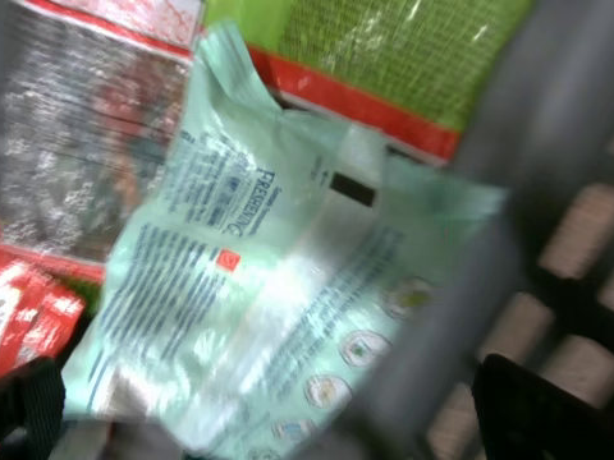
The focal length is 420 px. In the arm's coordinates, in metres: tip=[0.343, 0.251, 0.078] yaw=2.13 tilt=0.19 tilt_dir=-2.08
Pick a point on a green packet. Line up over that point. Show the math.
Green packet: pixel (291, 243)
Going straight down, the gripper lands at: (283, 280)
Gap right in the picture ≈ 0.002 m
Gap up in the picture ≈ 0.014 m
Picture right, in the arm's axes = (cos(yaw), sin(yaw)) = (cos(2.13), sin(2.13)) = (-0.531, 0.848)
Picture up, in the arm's axes = (-sin(yaw), cos(yaw)) = (-0.848, -0.531)
Move = gap right × picture right + gap up × picture up = 0.002 × (-0.531, 0.848) + 0.014 × (-0.848, -0.531) = (-0.013, -0.006) m
New position = tip + move = (0.343, 0.251) + (-0.013, -0.006) = (0.330, 0.245) m
Length of the move = √((-0.013)² + (-0.006)²) = 0.014 m
Lined up before the move (within 0.02 m)? 0.014 < 0.02, so yes
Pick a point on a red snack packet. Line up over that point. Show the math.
Red snack packet: pixel (23, 307)
Going straight down, the gripper lands at: (283, 280)
Gap right in the picture ≈ -0.107 m
Gap up in the picture ≈ -0.019 m
Picture right, in the arm's axes = (cos(yaw), sin(yaw)) = (cos(2.13), sin(2.13)) = (-0.531, 0.848)
Picture up, in the arm's axes = (-sin(yaw), cos(yaw)) = (-0.848, -0.531)
Move = gap right × picture right + gap up × picture up = -0.107 × (-0.531, 0.848) + (-0.019) × (-0.848, -0.531) = (0.073, -0.081) m
New position = tip + move = (0.343, 0.251) + (0.073, -0.081) = (0.416, 0.170) m
Length of the move = √(0.073² + (-0.081)²) = 0.109 m
Lined up before the move (within 0.02 m)? 0.109 ≥ 0.02, so no
